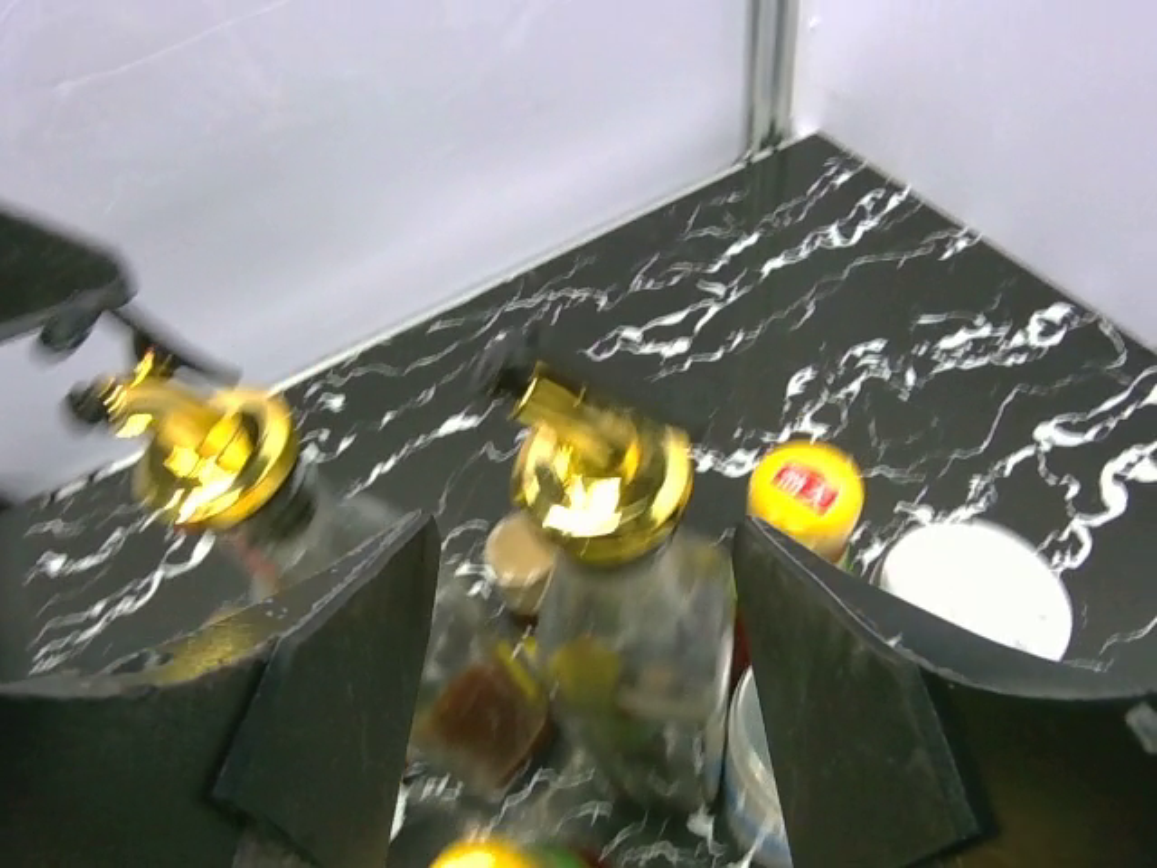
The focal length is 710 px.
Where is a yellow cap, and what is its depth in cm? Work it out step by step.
Location: (805, 489)
Opposite edges: (760, 462), (857, 519)
Span in the image = √((857 − 760)² + (519 − 462)²) = 113 px
Real span ≈ 3.2 cm
Depth = focal length × real span / span in the image = 710 × 3.2 / 113 = 20.1 cm
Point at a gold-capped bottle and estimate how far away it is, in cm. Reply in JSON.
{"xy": [637, 615], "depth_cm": 16.9}
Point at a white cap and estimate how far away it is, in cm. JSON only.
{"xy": [969, 574], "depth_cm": 22.7}
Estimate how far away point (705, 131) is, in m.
0.641
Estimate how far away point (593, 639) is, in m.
0.174
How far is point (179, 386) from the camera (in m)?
0.146
